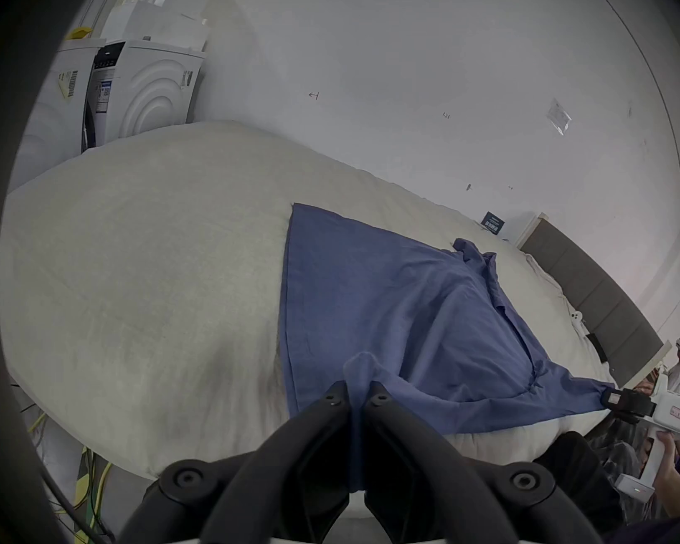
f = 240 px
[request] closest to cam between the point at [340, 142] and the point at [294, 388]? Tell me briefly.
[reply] The point at [294, 388] is closer to the camera.
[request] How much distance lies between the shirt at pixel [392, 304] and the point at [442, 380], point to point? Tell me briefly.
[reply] About 12.8 cm apart.
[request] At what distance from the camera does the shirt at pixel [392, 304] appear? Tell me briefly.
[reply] About 33.4 cm from the camera.
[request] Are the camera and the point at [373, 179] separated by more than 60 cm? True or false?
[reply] true
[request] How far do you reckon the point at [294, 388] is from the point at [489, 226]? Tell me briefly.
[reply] ~160.1 cm
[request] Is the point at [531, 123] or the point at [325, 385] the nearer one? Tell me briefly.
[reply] The point at [325, 385] sits closer.
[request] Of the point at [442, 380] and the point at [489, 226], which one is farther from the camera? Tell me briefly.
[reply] The point at [489, 226] is deeper.
